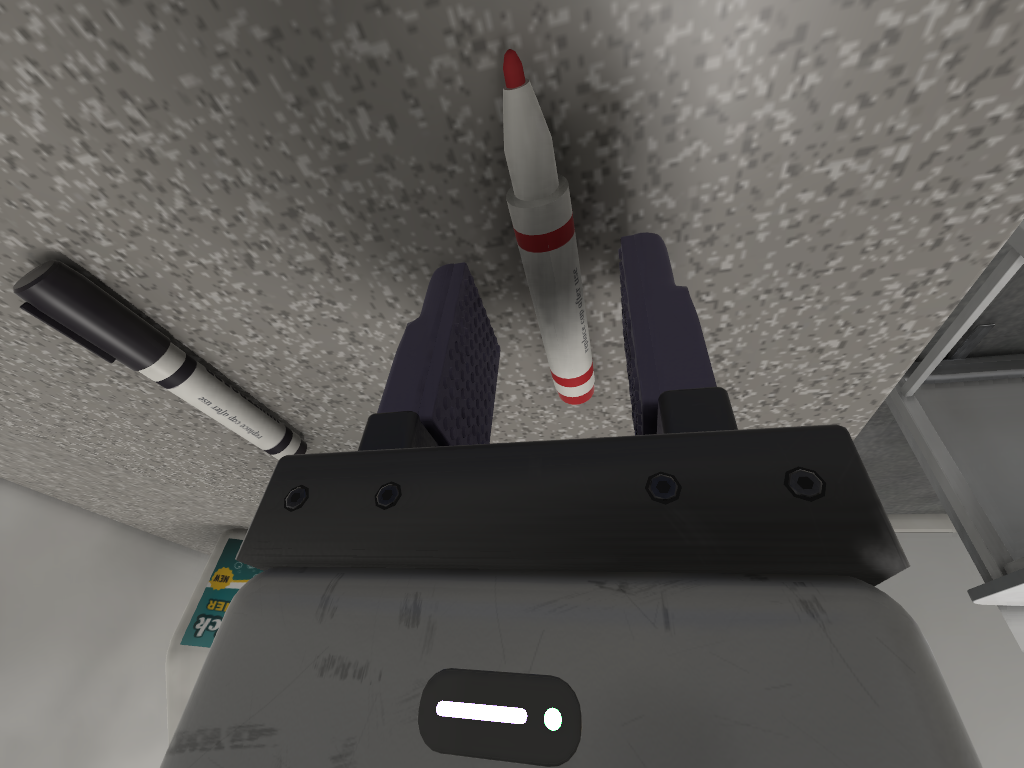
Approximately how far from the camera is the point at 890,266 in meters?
0.14

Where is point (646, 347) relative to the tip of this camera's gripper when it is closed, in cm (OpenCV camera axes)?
(1.5, 1.8, -4.3)

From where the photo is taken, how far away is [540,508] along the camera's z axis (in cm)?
6.3

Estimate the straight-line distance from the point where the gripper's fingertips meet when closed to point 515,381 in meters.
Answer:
0.07

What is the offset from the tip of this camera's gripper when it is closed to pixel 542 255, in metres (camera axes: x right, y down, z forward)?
(-0.003, -0.012, -0.007)

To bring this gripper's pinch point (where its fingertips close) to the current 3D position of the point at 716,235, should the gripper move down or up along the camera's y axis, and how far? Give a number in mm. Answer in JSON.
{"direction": "up", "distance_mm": 21}

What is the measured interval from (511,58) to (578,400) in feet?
0.39

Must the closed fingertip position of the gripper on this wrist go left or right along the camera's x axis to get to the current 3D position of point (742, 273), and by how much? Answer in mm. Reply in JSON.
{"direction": "right", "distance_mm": 64}

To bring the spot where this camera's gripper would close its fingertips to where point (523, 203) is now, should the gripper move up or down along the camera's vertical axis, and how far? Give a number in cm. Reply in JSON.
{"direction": "up", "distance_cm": 2.2}

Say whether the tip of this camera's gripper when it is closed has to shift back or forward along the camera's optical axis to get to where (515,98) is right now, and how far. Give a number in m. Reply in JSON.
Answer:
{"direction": "back", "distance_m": 0.034}

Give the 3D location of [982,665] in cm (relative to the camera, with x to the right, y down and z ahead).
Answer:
(220.7, 132.1, 200.5)

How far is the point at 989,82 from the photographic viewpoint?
3.77 inches

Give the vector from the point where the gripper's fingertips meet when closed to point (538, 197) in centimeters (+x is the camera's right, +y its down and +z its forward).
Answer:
(-0.5, -2.3, -1.8)

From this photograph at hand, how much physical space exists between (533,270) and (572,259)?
12 mm

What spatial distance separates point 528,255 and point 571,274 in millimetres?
15

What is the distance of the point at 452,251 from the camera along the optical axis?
0.468 feet

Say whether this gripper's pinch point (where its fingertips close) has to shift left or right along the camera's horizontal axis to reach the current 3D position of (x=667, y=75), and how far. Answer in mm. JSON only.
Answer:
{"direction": "right", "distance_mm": 24}

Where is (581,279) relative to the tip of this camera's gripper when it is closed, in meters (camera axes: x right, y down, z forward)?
(0.011, -0.009, 0.010)

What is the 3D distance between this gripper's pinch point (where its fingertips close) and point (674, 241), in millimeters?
44

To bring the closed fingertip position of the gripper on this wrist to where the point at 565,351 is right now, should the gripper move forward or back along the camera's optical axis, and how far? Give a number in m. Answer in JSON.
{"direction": "forward", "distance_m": 0.025}
